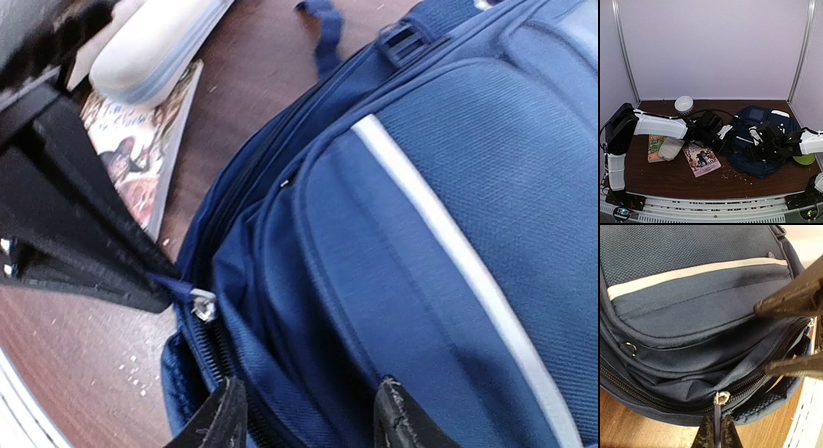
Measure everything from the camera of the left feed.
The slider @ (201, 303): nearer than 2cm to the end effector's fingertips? No.
